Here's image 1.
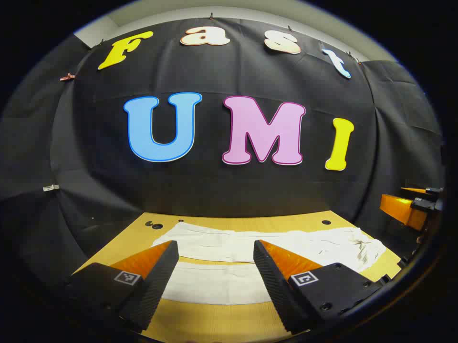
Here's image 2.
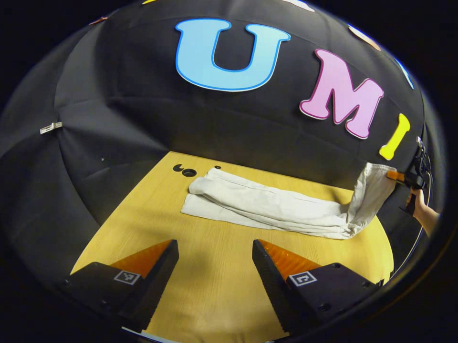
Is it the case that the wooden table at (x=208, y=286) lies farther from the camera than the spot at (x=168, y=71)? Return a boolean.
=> false
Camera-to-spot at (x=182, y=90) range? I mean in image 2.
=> roughly 0.401 meters
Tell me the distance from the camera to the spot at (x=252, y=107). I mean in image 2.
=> roughly 0.427 meters
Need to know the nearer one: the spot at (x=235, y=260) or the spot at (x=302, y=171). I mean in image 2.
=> the spot at (x=235, y=260)
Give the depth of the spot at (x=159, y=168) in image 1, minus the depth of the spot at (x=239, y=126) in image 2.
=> 0.088 meters
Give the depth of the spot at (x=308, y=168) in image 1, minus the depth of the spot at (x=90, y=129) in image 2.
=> 0.238 meters
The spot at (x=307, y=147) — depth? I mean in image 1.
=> roughly 0.594 meters
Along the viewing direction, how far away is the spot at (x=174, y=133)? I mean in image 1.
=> roughly 0.534 meters
